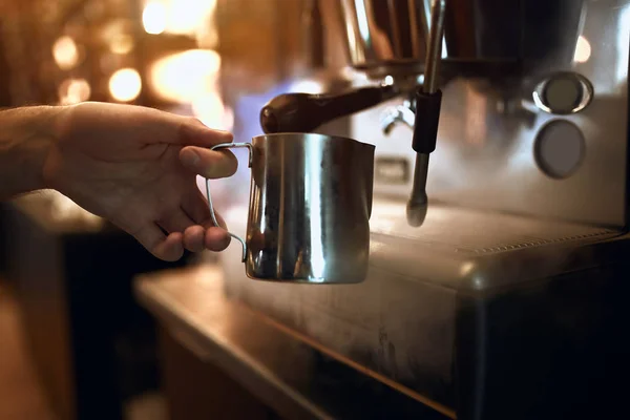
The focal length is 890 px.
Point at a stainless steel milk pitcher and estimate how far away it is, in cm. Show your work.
Location: (307, 209)
Edges: (305, 133), (309, 282)
Size in the image = sqrt((309 - 305)^2 + (282 - 133)^2) = 149 px
Actual size: about 10.0 cm
Distance = focal length * actual size / size in the image = 890 * 10.0 / 149 = 59.7 cm
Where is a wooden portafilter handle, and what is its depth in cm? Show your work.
Location: (318, 108)
Edges: (260, 120), (397, 92)
Size in the image = sqrt((397 - 260)^2 + (120 - 92)^2) = 140 px
Actual size: about 10.7 cm
Distance = focal length * actual size / size in the image = 890 * 10.7 / 140 = 68.0 cm
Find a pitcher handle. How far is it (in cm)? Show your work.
Location: (208, 188)
Edges: (230, 143), (242, 260)
Size in the image = sqrt((242 - 230)^2 + (260 - 143)^2) = 118 px
Actual size: about 8.2 cm
Distance = focal length * actual size / size in the image = 890 * 8.2 / 118 = 61.8 cm
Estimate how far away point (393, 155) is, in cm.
81.1
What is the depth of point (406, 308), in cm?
63.9
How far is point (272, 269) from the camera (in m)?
0.595
